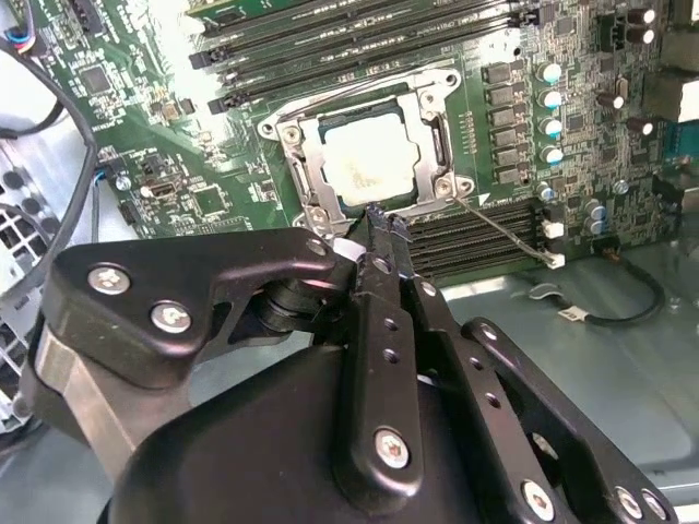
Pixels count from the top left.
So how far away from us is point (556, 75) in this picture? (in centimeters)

19.9 centimeters

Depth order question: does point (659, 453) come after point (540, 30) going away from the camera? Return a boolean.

False

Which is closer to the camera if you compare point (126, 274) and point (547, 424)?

Point (126, 274)

